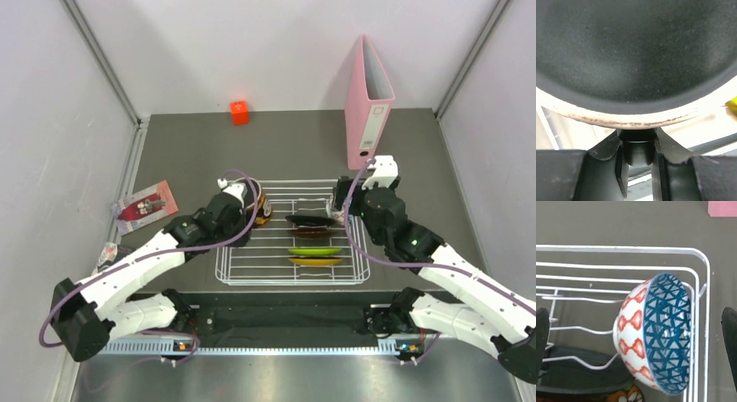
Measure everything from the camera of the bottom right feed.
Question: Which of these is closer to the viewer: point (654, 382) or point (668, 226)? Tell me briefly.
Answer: Closer: point (654, 382)

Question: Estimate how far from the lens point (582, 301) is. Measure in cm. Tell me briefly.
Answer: Point (582, 301) sits about 40.1 cm away.

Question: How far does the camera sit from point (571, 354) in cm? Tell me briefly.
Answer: Roughly 37.0 cm.

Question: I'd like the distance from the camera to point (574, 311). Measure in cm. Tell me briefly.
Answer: The camera is 39.8 cm from point (574, 311).

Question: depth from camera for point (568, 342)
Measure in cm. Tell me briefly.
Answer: Roughly 38.6 cm from the viewpoint.

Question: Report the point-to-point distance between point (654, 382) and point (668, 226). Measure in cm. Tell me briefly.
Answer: roughly 24.8 cm

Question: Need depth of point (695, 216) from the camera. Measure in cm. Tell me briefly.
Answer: I'd estimate 42.0 cm.

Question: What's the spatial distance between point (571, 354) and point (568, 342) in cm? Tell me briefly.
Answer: Around 2.2 cm.

